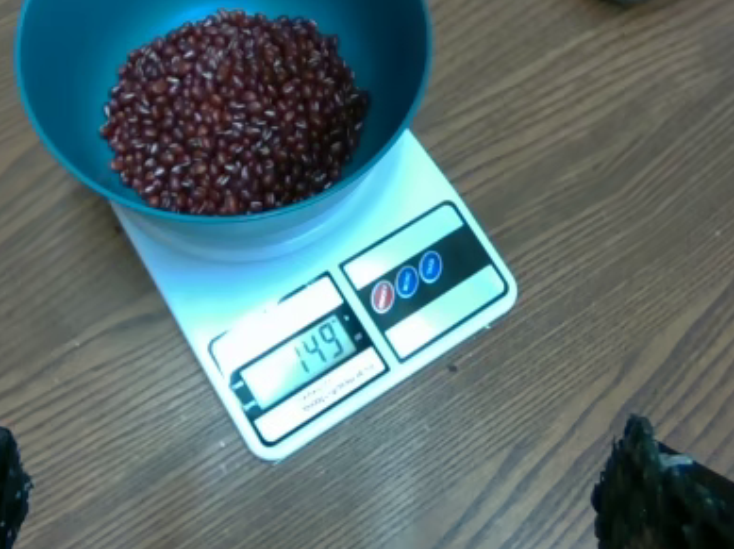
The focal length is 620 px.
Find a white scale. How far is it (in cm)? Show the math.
Location: (316, 317)
Endpoints: (187, 338), (448, 181)
Size in pixels = sqrt((448 - 187)**2 + (338 - 181)**2) = 305 px
Real size ~ 15.2 cm
Depth = focal length * real size / size in pixels = 620 * 15.2 / 305 = 30.9 cm
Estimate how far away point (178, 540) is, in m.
0.276
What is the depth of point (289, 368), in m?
0.287
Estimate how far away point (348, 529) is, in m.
0.279
